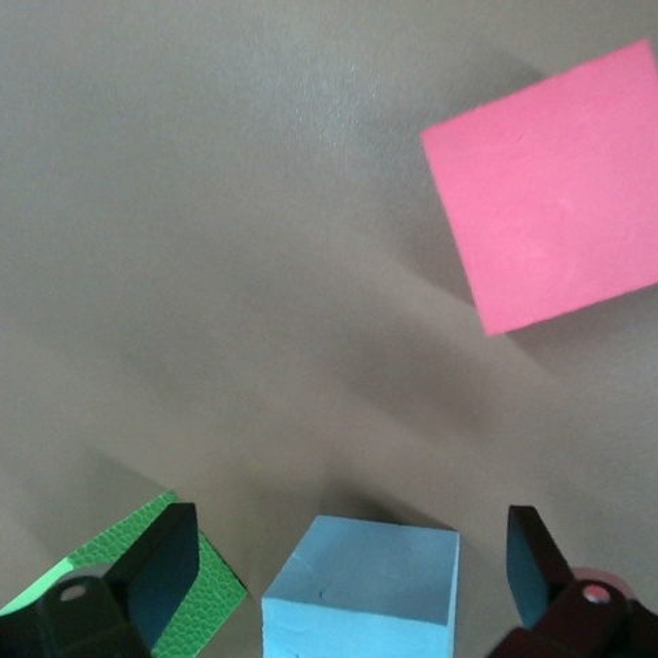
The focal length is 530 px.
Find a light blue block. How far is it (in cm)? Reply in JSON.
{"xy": [361, 603], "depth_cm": 17.2}
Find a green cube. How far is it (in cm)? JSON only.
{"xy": [207, 598], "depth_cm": 22.1}
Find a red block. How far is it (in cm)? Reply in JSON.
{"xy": [566, 185], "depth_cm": 13.8}
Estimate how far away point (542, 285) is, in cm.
14.3
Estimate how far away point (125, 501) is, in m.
0.250
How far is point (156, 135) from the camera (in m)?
0.222
